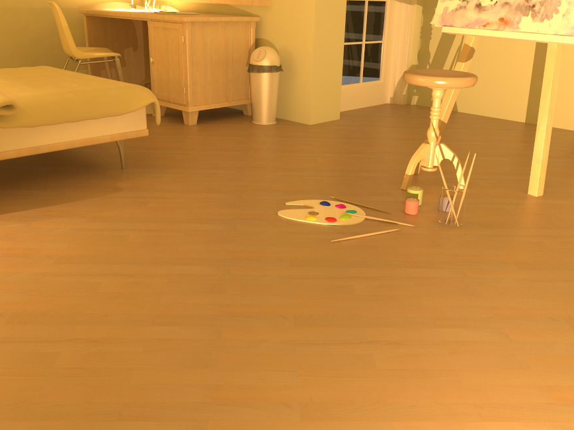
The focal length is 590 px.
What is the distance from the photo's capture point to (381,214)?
2.53 meters

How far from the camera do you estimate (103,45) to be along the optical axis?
192 inches

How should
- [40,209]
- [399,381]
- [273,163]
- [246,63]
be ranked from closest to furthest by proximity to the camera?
[399,381] → [40,209] → [273,163] → [246,63]

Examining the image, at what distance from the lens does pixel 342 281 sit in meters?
1.92

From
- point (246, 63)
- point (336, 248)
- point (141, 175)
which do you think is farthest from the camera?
point (246, 63)

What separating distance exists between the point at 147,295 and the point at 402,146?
2.34 metres

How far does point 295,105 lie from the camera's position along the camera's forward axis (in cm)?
430

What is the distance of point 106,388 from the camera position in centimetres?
137

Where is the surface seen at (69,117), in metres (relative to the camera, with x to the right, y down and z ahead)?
(-0.98, -0.44, 2.65)

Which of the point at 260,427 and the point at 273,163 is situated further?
the point at 273,163

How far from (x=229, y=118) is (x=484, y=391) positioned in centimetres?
332

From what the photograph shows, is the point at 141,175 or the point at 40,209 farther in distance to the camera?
the point at 141,175

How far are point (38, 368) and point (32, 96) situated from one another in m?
1.53

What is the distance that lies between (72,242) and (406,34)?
373 cm

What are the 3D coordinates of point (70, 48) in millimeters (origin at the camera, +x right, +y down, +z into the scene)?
(-1523, -1173, 4142)

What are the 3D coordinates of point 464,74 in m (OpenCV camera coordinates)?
(0.85, -0.67, 2.80)

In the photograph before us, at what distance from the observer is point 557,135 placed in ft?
13.7

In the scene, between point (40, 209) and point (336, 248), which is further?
point (40, 209)

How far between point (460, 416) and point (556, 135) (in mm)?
3394

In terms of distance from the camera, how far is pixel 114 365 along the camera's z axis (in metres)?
1.46

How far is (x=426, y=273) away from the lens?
199 cm

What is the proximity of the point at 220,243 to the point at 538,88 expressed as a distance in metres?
3.29

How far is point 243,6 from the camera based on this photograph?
14.5 feet
